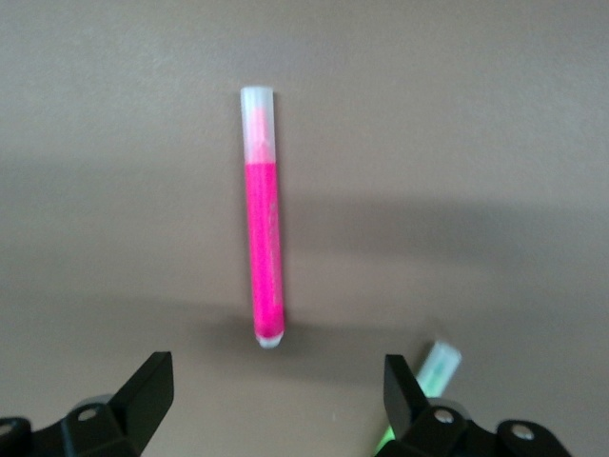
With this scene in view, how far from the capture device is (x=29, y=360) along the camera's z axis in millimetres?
213

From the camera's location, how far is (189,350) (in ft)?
0.693

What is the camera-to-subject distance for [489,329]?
208mm

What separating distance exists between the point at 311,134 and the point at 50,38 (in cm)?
13.3

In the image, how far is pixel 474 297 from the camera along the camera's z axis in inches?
8.01

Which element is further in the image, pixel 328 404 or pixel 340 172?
pixel 328 404

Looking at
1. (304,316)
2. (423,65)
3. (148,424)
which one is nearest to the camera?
(148,424)

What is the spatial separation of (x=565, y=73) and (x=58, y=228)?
0.889 ft

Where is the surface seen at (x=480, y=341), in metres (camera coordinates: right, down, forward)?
(0.099, 0.064, 0.209)

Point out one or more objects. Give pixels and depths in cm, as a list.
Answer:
- green pen (429, 372): 20.7 cm

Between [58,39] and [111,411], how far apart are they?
0.564 ft

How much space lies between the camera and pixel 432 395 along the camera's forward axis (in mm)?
208

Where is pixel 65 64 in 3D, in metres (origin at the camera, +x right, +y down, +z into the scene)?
(-0.118, -0.081, 0.178)

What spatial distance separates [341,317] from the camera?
20.6 centimetres

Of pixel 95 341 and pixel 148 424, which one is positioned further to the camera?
pixel 95 341

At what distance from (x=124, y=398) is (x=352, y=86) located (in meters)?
0.161

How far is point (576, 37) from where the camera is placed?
175 mm

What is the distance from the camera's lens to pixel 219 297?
8.04 inches
